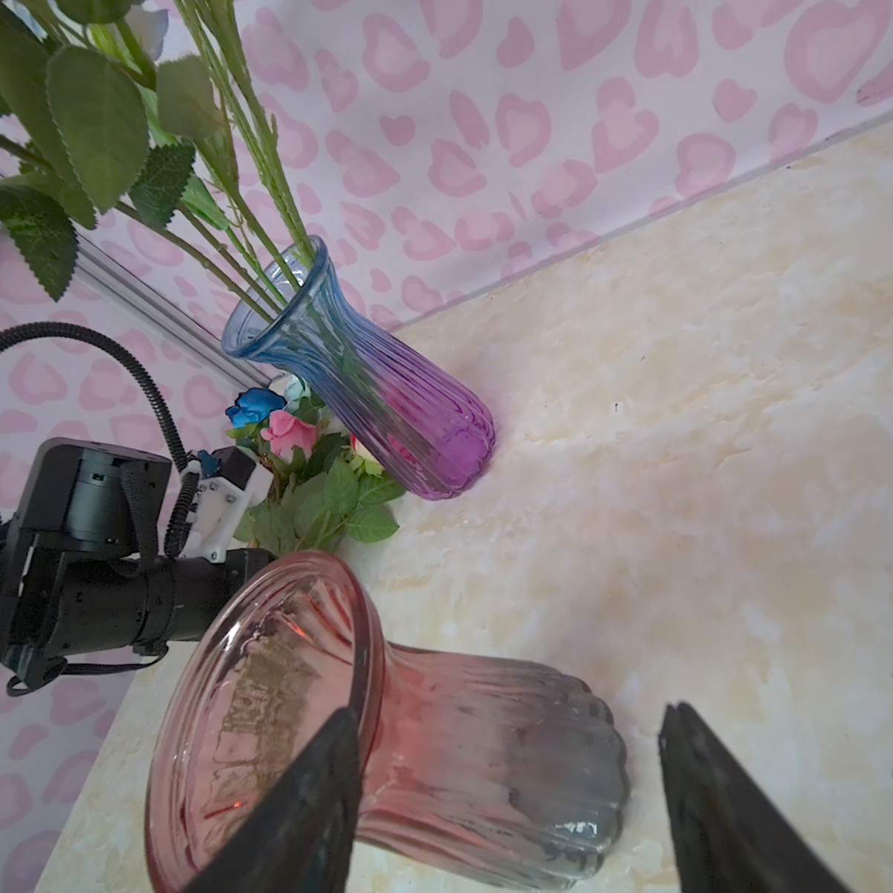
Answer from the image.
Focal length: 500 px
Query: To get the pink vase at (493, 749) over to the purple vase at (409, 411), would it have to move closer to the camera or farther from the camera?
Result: Farther
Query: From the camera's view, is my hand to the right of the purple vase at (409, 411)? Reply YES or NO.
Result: YES
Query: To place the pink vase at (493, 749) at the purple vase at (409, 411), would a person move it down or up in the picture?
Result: Up
